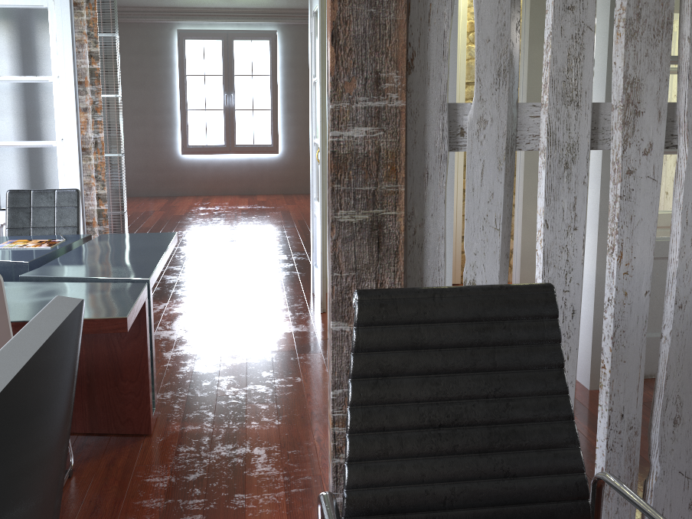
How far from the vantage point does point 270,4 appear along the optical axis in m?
10.2

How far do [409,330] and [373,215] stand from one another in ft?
1.16

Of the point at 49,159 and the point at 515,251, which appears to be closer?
the point at 515,251

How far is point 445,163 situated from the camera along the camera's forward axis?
1649 millimetres

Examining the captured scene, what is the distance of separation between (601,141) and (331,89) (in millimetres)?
711

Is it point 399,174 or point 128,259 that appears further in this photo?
point 128,259

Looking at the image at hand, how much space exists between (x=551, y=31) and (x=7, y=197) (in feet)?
11.4

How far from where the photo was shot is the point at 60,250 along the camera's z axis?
3.60 metres

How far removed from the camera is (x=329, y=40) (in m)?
1.51

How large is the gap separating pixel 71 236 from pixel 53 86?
1.19 meters

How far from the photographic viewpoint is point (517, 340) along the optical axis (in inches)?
55.0

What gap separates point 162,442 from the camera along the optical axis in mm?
2902

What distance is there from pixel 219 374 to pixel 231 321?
911 millimetres

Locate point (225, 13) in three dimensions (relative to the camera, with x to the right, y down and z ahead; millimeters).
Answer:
(-1916, -3909, 10492)

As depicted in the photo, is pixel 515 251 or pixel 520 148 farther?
pixel 515 251

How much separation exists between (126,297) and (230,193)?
873cm

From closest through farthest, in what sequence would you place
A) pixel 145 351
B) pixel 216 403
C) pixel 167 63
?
pixel 145 351
pixel 216 403
pixel 167 63

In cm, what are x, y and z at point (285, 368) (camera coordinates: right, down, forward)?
(-33, 59, 371)

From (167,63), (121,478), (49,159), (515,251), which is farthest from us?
(167,63)

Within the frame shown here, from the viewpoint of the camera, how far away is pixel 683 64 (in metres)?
1.69

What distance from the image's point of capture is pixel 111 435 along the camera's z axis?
295cm

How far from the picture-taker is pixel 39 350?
47 cm

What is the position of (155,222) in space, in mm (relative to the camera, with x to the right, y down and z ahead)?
(-2406, -468, 8473)
